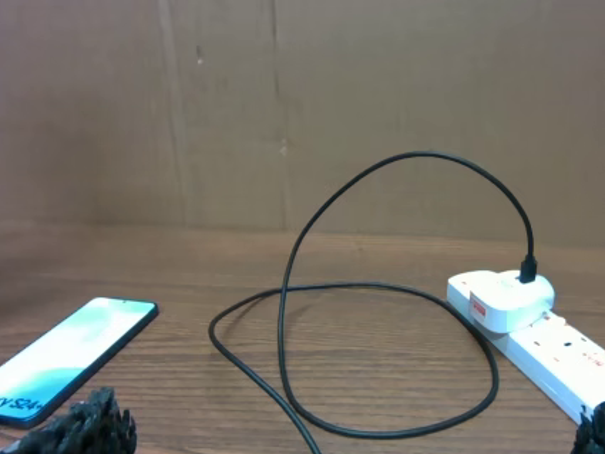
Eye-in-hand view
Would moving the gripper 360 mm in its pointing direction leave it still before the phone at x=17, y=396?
Nope.
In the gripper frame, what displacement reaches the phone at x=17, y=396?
The gripper should go 26.4 cm to the left, 17.0 cm down and 19.6 cm forward.
